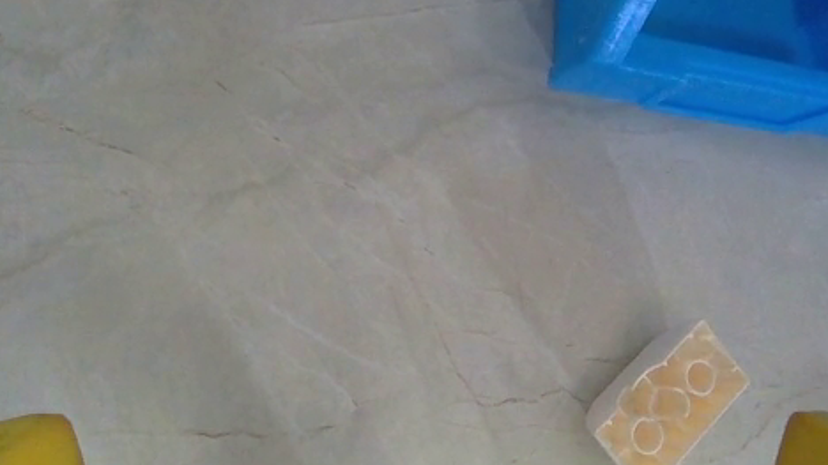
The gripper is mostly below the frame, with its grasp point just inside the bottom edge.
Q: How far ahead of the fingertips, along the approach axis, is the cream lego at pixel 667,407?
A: 13.0cm.
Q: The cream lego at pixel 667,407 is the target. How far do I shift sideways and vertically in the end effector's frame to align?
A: Right 9.2cm, down 11.6cm.
